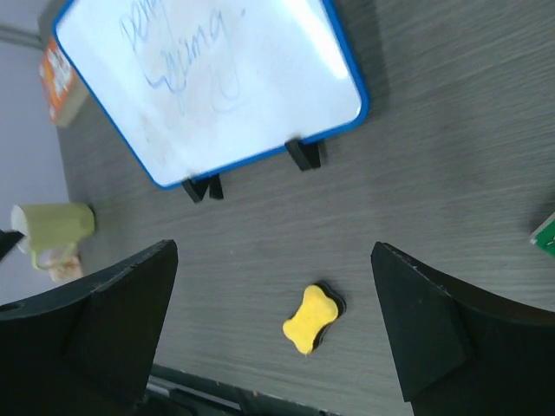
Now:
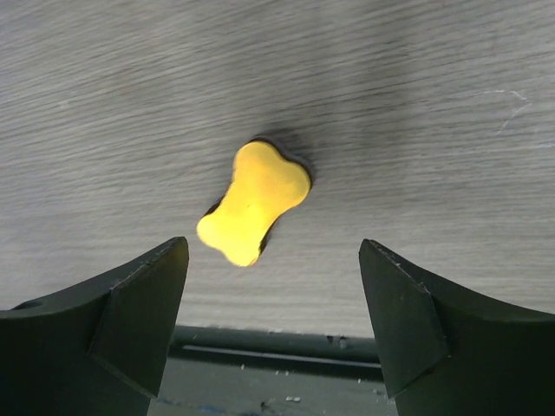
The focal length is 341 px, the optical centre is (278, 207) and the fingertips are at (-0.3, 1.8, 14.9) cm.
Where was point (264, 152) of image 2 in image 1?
[318, 291]
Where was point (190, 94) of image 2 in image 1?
[289, 256]
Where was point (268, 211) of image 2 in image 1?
[318, 322]
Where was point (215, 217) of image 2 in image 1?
[292, 322]
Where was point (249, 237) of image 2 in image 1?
[308, 336]
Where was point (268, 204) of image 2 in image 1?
[318, 318]
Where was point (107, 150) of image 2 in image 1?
[247, 277]
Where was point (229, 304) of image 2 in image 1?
[297, 384]
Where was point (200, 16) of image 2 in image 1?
[297, 224]
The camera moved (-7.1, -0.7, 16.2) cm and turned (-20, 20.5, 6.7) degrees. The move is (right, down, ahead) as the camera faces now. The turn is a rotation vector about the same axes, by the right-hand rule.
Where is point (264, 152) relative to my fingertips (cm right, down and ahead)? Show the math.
Match in image 1: (318, 291)
Lens distortion: small
Without the rotation = (318, 291) rotated by (20, -20.5, -6.7) degrees = (196, 172)
Shift in x = 196 - 264 = -68 px
Pixels from centre = 196 - 278 = -82 px
Depth = (focal length * move right - pixels from centre * move ahead) / shift = (341 * (-7.1) - (-82) * 16.2) / (-68) = (-2421.1 - (-1328.4)) / (-68) = -1092.7 / (-68) = 16.1 cm
Right of the camera = (x - centre x) * depth / focal length = (264 - 278) * 16.1 / 341 = -0.7 cm
Down from the camera = (y - centre y) * depth / focal length = (152 - 207) * 16.1 / 341 = -2.6 cm
Offset = (right, down, depth) - fingertips = (-0.7, -2.6, 16.1) - (-0.3, 1.8, 14.9) = (-0.4, -4.4, 1.2) cm
If I closed now, would that point be between the fingertips? no
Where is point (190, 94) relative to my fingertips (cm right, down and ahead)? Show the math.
Match in image 1: (289, 256)
Lens distortion: small
Without the rotation = (289, 256) rotated by (20, -20.5, -6.7) degrees = (160, 140)
Shift in y = 140 - 94 = 46 px
Pixels from centre = 140 - 207 = -67 px
Depth = (focal length * move down - pixels from centre * move ahead) / shift = (341 * (-0.7) - (-67) * 16.2) / 46 = (-238.7 - (-1085.4)) / 46 = 846.7 / 46 = 18.4 cm
Right of the camera = (x - centre x) * depth / focal length = (190 - 278) * 18.4 / 341 = -4.7 cm
Down from the camera = (y - centre y) * depth / focal length = (94 - 207) * 18.4 / 341 = -6.1 cm
Offset = (right, down, depth) - fingertips = (-4.7, -6.1, 18.4) - (-0.3, 1.8, 14.9) = (-4.4, -7.9, 3.5) cm
If I closed now, would that point be between the fingertips? no
